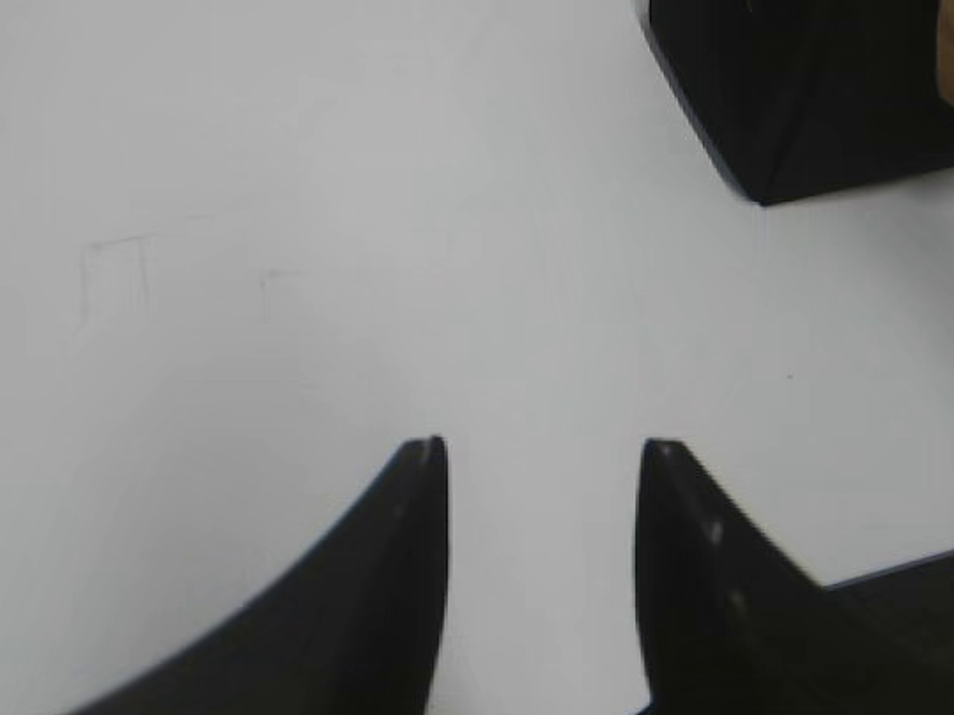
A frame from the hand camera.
Please report the left/right offset of the bag at pixel (866, 73) from the gripper. [centimetres]
13 centimetres to the right.
Tool tip moves 40 centimetres along its heading. Still short of the bag at pixel (866, 73) afterwards? Answer yes or no.
No.
Which vertical adjustment, up or down in the camera picture, aims the jaws straight at the bag at pixel (866, 73)?
Up.
